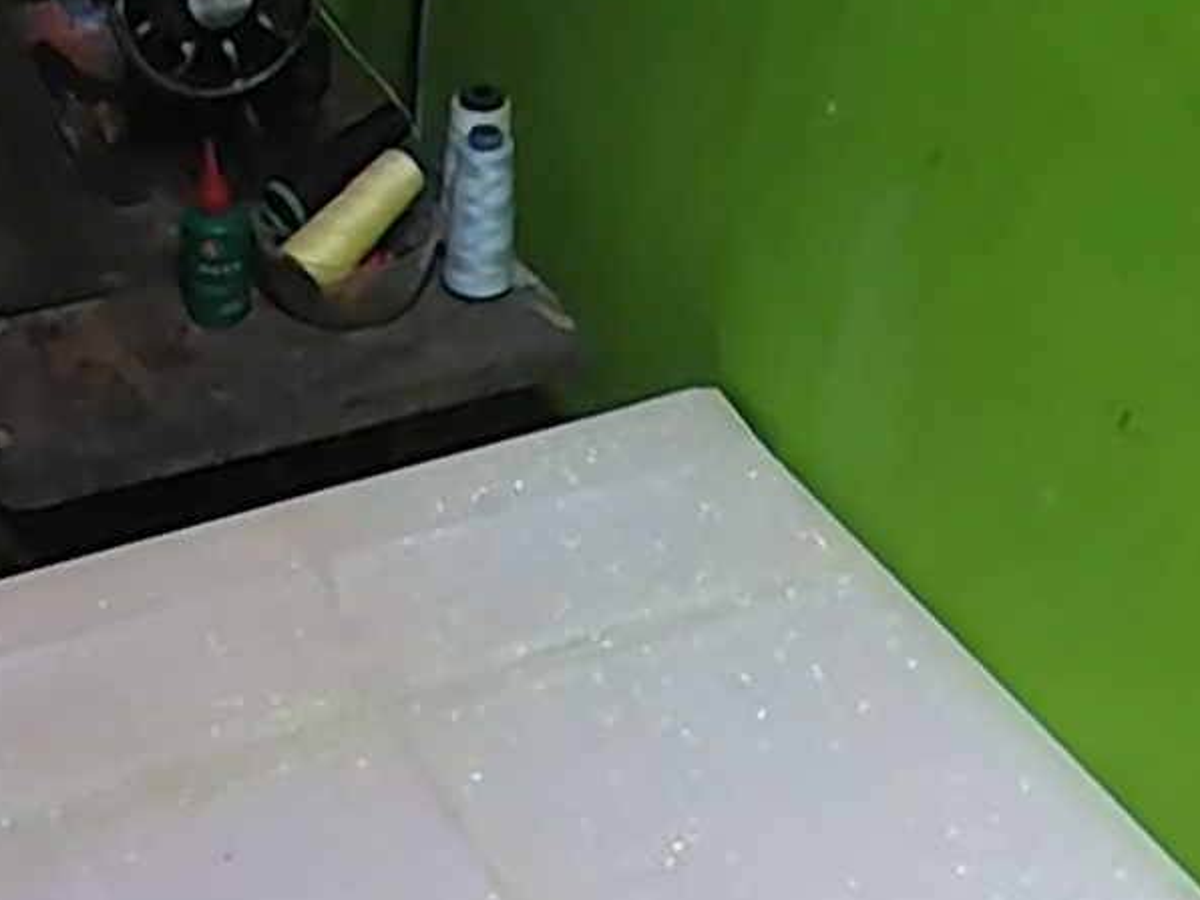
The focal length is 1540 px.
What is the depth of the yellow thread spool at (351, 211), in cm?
98.9
